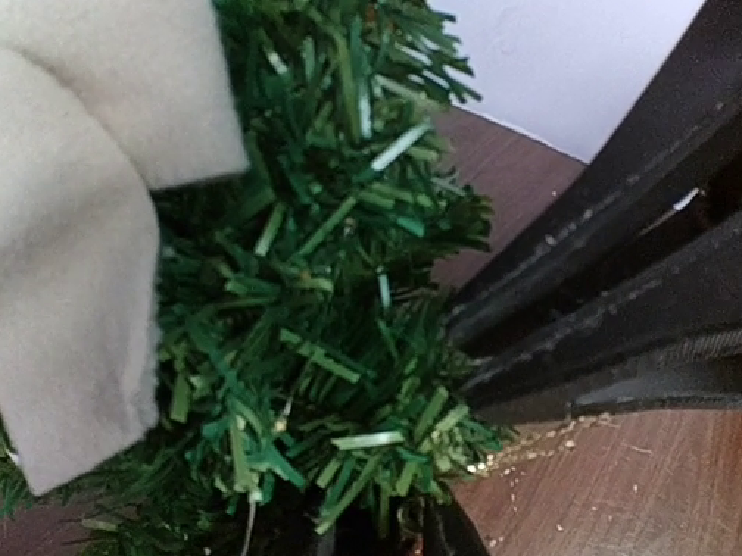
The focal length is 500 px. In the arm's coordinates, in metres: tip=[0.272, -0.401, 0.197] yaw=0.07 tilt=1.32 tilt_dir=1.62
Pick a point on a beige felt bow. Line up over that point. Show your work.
Beige felt bow: at (75, 96)
Where the gripper would land: (379, 504)
Gap right in the picture ≈ -0.049 m
Gap up in the picture ≈ 0.020 m
Picture right, in the arm's axes = (cos(yaw), sin(yaw)) = (cos(0.07), sin(0.07)) = (0.998, 0.070)
Picture up, in the arm's axes = (-sin(yaw), cos(yaw)) = (-0.070, 0.998)
Move = gap right × picture right + gap up × picture up = -0.049 × (0.998, 0.070) + 0.020 × (-0.070, 0.998) = (-0.050, 0.017) m
Goal = tip + move = (0.272, -0.401) + (-0.050, 0.017) = (0.222, -0.384) m
Distance to move = √((-0.050)² + 0.017²) = 0.053 m
Lined up before moving (within 0.02 m)? 0.053 ≥ 0.02, so no
